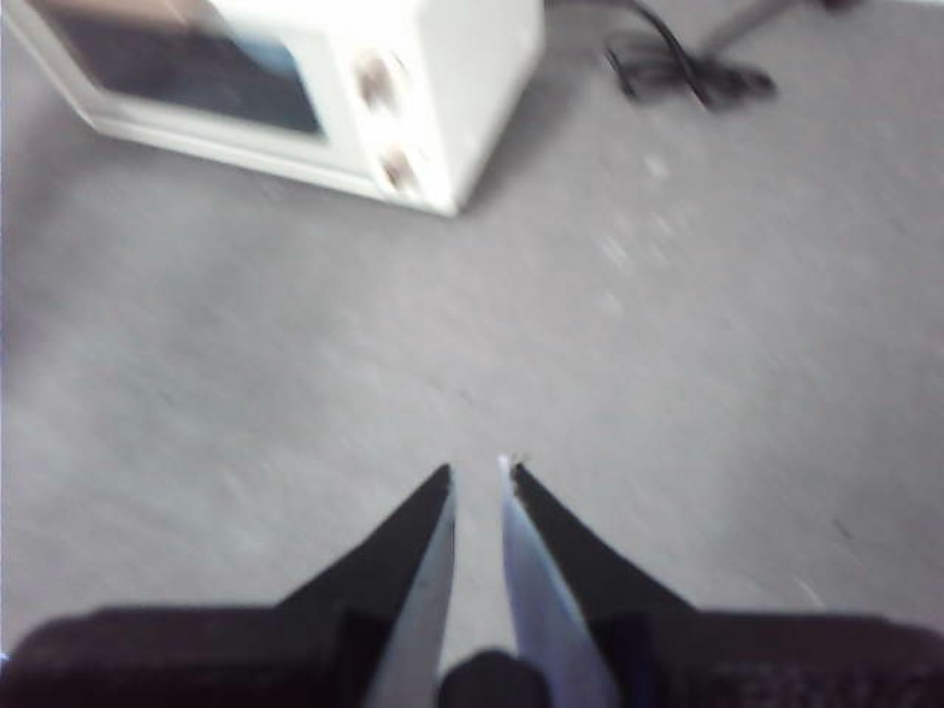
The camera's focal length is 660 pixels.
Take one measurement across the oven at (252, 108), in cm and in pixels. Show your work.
Physical size ≈ 39.0 cm
Endpoints: (73, 108), (512, 108)
Size in the image = 512 − 73 = 439 px
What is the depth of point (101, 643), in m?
0.053
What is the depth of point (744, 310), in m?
0.478
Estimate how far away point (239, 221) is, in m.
0.564
